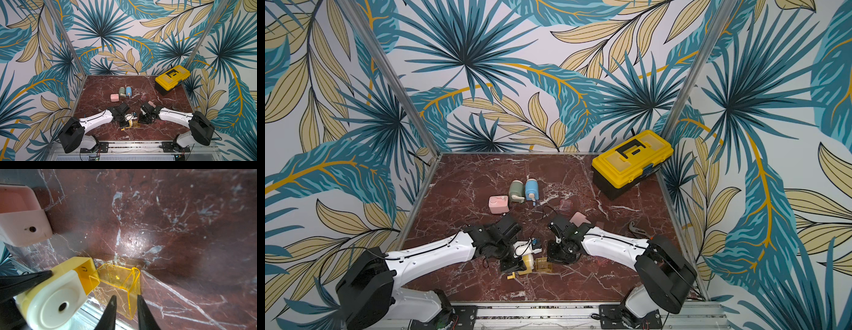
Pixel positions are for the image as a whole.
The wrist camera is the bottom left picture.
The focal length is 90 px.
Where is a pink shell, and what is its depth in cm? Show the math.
Position in the image: (23, 225)
Opposite edges: (26, 186), (26, 246)
Span in the image = 246 - 186 = 60 px
Actual span ~ 8.7 cm
Depth = focal length * actual span / span in the image = 90 * 8.7 / 60 = 13.0 cm
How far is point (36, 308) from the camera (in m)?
0.082
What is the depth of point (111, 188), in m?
0.090
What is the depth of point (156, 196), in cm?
7.6
